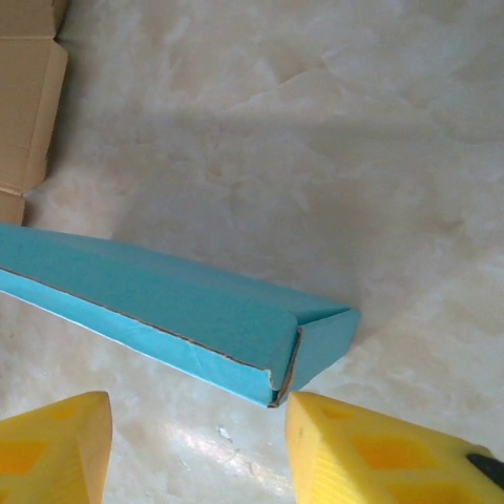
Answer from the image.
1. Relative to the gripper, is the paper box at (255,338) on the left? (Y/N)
N
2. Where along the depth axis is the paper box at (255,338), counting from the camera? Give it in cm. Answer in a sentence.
It's 13.5cm away.
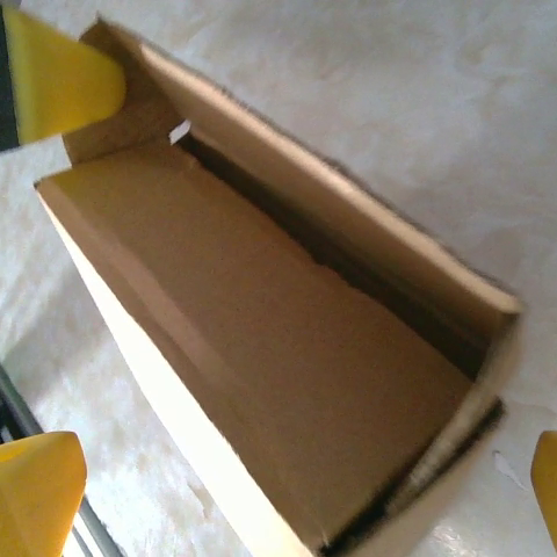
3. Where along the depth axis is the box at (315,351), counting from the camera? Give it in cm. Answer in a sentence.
It's 10.5cm away.
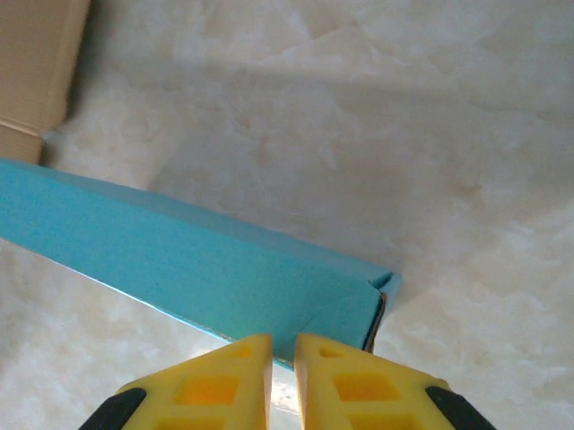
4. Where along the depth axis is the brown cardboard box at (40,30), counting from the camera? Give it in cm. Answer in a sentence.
It's 32.7cm away.
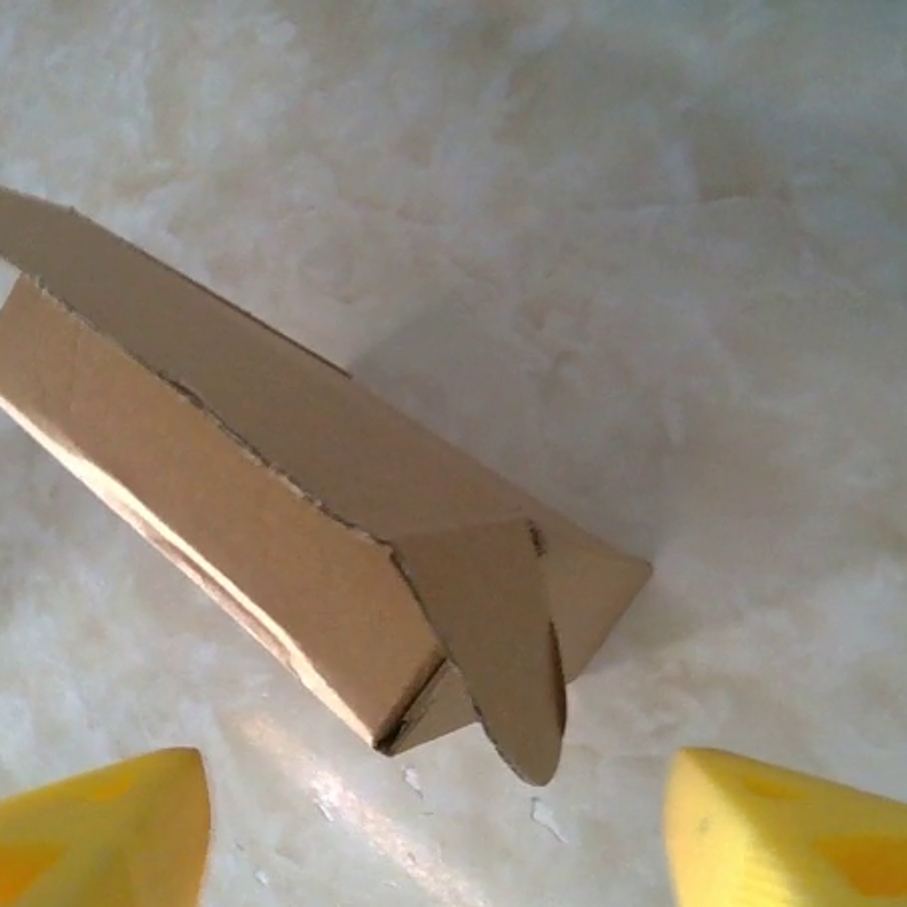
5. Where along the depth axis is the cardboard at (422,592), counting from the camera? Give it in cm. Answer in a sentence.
It's 10.0cm away.
